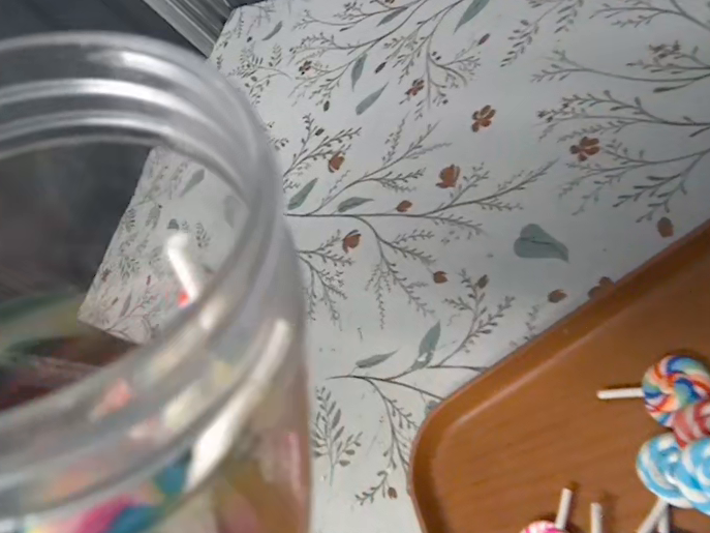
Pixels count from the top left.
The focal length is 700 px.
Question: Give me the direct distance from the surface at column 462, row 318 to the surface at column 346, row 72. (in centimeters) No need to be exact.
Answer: approx 24cm

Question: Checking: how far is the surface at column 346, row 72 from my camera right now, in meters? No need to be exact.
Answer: Roughly 0.55m from the viewpoint.

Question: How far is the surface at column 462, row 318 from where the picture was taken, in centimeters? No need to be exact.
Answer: I'd estimate 38cm.

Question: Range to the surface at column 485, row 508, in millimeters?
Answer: Close to 325mm.

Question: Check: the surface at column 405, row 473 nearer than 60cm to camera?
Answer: Yes

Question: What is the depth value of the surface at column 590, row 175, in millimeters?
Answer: 370mm or so.

